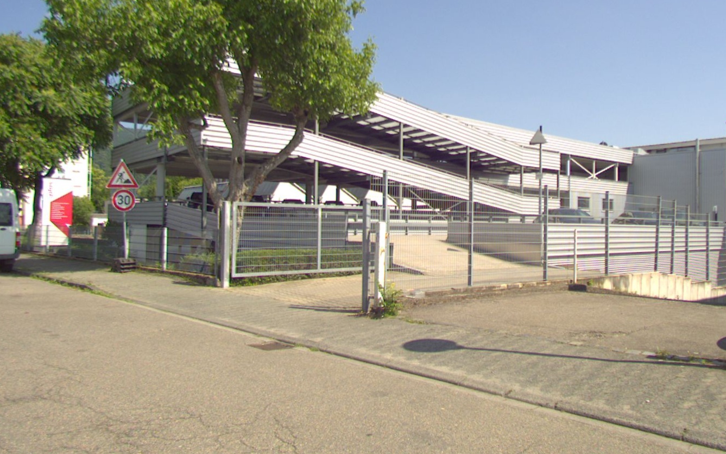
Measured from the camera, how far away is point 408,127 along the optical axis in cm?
2797

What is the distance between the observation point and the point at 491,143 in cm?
3148

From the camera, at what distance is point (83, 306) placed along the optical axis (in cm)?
1032

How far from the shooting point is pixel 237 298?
36.7ft

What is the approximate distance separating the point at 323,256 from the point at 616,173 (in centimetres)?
4282

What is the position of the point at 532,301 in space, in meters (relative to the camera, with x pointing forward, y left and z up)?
(9.97, -3.20, -1.36)

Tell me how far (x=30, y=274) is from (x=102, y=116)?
20896 mm

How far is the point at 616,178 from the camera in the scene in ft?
160

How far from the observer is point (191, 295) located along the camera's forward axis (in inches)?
463

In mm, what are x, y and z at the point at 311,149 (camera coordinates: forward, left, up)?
(24521, 2262, 3382)

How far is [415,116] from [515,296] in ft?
61.7

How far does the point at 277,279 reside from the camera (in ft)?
44.0

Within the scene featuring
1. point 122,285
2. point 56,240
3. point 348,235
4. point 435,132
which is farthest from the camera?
point 435,132

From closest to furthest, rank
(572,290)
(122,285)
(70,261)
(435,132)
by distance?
(572,290) < (122,285) < (70,261) < (435,132)

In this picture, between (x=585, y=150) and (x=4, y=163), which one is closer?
(x=4, y=163)

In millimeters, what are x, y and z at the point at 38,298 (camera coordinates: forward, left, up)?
(11247, 6283, -1338)

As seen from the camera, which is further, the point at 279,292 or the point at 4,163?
the point at 4,163

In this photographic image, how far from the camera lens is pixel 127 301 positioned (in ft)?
36.3

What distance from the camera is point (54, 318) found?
8.95m

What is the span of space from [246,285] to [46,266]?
9.55 m

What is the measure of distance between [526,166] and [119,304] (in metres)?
27.9

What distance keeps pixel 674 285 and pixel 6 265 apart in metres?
19.2

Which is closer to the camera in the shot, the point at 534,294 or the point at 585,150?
the point at 534,294
